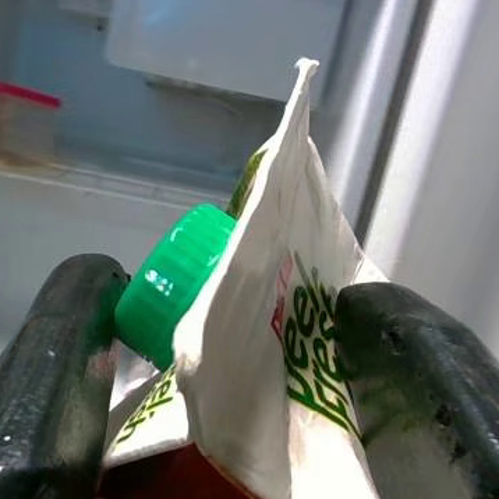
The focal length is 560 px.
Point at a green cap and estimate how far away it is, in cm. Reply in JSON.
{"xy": [169, 279], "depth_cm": 8.6}
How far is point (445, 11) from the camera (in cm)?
28.7
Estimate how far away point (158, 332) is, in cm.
8.4
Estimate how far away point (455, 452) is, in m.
0.062
